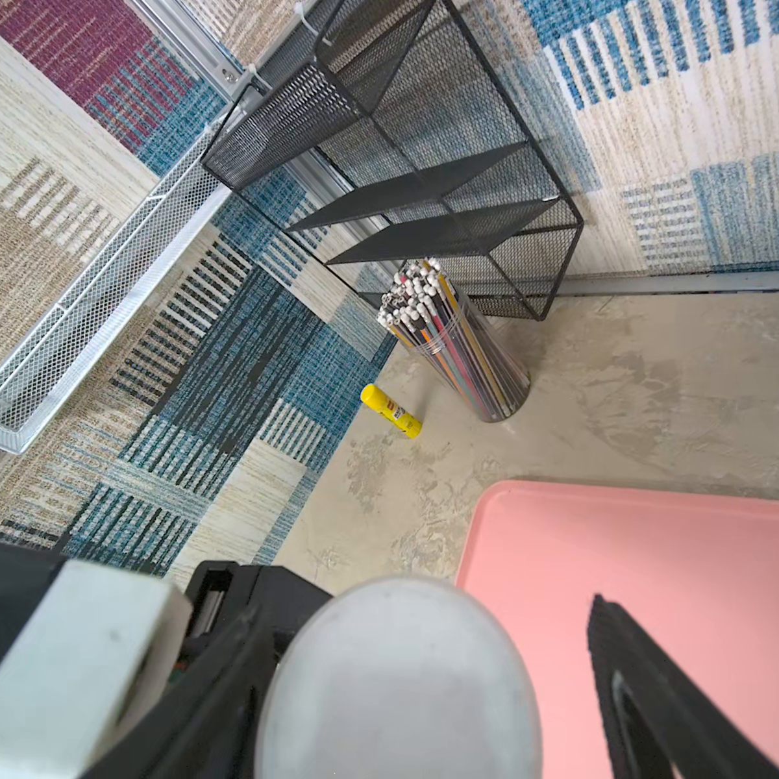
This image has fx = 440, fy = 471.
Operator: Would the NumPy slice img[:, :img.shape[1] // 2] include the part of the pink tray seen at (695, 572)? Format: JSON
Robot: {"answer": "no"}
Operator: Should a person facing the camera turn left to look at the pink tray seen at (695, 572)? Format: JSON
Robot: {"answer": "yes"}
